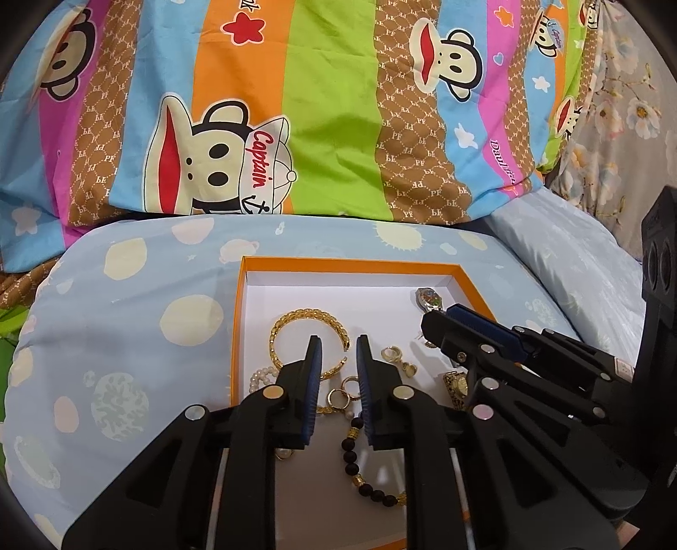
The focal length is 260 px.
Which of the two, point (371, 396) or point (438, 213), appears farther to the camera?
point (438, 213)

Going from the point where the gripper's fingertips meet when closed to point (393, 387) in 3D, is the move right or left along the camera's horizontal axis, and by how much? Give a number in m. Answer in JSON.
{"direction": "right", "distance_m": 0.019}

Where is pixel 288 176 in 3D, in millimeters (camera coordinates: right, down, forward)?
(-70, -139, 343)

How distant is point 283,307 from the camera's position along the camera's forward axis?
19.9 centimetres

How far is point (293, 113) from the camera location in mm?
306

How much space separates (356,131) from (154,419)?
1.325ft

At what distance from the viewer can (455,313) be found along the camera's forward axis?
5.81 inches

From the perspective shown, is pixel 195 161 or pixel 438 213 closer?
pixel 195 161

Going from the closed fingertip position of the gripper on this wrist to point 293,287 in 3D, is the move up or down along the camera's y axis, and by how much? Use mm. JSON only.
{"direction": "up", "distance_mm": 24}

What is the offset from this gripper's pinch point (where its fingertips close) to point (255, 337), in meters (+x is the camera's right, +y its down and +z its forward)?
(-0.058, 0.009, 0.044)

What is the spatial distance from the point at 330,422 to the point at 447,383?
3.71 inches

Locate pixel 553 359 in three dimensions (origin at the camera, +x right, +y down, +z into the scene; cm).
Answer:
(11.3, 4.5, 9.7)

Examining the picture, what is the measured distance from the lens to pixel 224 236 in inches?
9.63

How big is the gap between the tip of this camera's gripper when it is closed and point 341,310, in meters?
0.079

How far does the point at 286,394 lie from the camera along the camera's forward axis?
2.85 inches

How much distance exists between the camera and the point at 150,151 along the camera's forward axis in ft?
0.814

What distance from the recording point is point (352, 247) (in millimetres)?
278

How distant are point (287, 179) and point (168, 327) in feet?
0.841

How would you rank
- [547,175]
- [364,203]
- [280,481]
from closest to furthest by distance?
1. [280,481]
2. [364,203]
3. [547,175]

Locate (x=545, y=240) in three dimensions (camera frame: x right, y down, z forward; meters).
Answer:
(0.367, -0.061, 0.352)

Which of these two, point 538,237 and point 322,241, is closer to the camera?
point 322,241

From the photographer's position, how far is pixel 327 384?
162 mm

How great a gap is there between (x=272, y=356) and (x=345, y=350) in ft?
0.173

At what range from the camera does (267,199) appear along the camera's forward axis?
32.2 cm

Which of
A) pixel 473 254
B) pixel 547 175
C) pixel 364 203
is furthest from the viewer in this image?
pixel 547 175

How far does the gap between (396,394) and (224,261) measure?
19.7cm

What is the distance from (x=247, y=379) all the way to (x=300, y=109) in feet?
1.097
